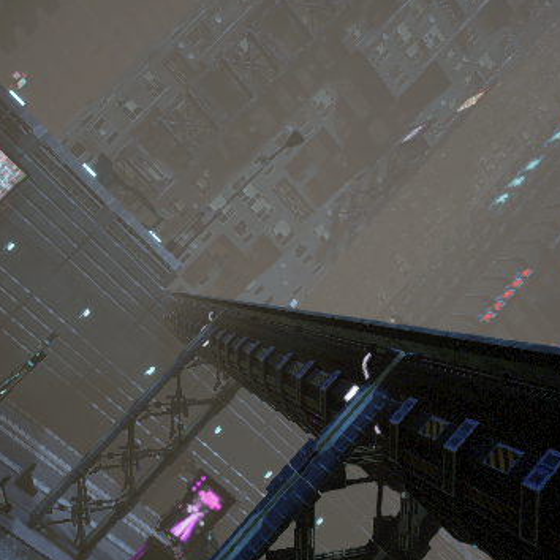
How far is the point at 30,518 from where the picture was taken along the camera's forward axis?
18.9 meters

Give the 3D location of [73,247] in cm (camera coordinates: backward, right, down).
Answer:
(-3200, -1318, -193)

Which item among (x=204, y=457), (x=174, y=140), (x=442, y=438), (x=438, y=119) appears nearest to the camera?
(x=442, y=438)

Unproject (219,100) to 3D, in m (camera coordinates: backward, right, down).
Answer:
(-50.05, -5.90, -16.46)

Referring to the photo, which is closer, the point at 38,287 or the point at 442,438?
the point at 442,438

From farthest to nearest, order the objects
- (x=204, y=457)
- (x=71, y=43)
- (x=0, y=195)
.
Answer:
1. (x=71, y=43)
2. (x=204, y=457)
3. (x=0, y=195)

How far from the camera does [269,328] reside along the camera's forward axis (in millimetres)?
15320

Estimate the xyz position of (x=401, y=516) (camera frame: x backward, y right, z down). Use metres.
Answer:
(-9.22, 2.29, 4.50)

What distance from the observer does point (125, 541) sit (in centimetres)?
2509

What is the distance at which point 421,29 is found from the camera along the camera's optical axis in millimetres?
54253

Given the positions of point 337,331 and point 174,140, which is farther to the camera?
point 174,140

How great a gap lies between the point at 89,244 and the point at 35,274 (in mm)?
3832

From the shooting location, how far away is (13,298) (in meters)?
30.8

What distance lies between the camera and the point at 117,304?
32956 mm

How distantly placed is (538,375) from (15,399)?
3215 centimetres

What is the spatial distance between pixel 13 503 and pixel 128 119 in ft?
119

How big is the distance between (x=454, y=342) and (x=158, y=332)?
2840 centimetres

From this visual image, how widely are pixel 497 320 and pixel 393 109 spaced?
1011 inches

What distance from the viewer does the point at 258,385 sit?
15.2m

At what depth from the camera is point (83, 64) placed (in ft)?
249

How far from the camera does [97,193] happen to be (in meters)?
33.0

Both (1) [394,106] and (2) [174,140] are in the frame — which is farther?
(1) [394,106]

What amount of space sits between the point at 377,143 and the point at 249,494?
125 feet
